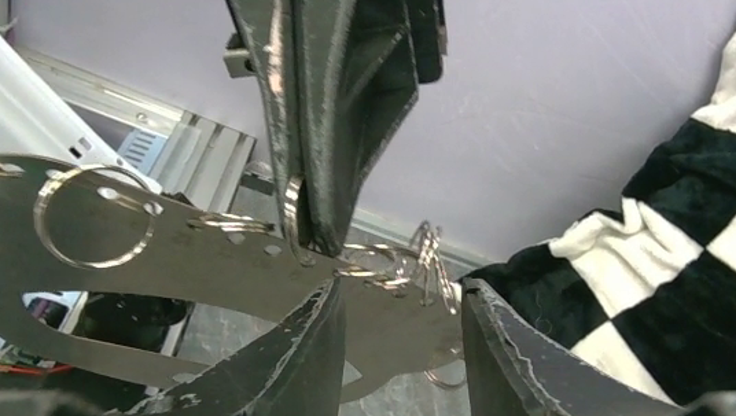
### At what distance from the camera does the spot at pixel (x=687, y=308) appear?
54.5cm

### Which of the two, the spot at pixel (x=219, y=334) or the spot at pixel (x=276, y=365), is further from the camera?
the spot at pixel (x=219, y=334)

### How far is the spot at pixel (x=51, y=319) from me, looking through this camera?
50.2cm

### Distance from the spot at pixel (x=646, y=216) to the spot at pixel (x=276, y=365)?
59.8cm

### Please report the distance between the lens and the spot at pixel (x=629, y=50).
63.4cm

